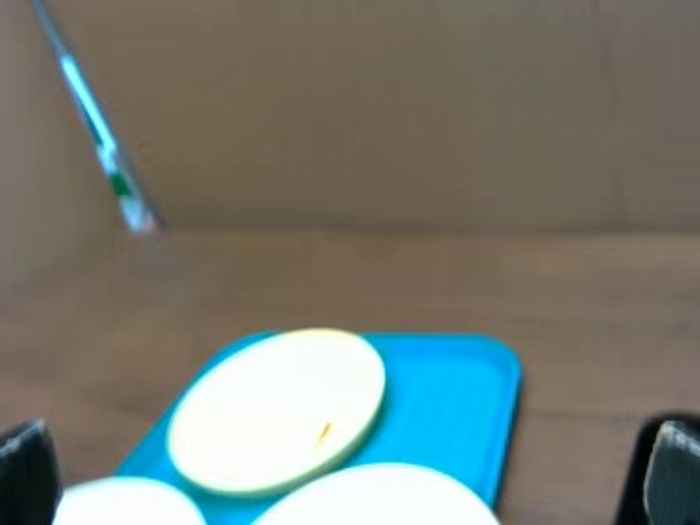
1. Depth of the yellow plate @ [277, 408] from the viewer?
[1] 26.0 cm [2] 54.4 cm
[2] 54.4 cm
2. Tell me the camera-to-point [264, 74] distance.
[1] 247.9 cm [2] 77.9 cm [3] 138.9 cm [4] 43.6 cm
[2] 77.9 cm
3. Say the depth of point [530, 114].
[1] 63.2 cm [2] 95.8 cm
[1] 63.2 cm
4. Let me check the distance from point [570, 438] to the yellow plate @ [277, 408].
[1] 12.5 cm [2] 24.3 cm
[2] 24.3 cm
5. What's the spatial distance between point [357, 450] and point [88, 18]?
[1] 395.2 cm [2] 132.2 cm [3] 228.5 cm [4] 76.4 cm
[4] 76.4 cm
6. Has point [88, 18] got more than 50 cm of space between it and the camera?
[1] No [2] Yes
[2] Yes
